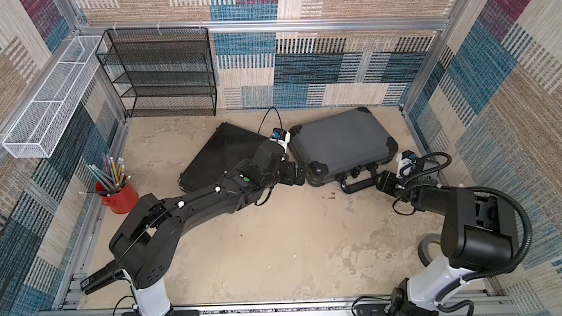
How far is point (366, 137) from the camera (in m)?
1.015
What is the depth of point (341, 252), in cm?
86.8
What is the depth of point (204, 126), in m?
1.182
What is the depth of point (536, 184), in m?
0.694
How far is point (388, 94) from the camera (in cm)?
123.0
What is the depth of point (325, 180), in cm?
97.6
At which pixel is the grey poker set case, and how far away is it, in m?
(345, 142), 0.992 m
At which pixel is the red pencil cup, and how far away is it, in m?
(125, 196), 0.991 m
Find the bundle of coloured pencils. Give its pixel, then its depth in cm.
(116, 179), 90.2 cm
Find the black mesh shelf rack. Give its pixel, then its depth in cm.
(152, 72), 111.3 cm
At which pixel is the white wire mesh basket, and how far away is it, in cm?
(39, 129), 72.1 cm
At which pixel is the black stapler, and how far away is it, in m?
(106, 275), 0.797 m
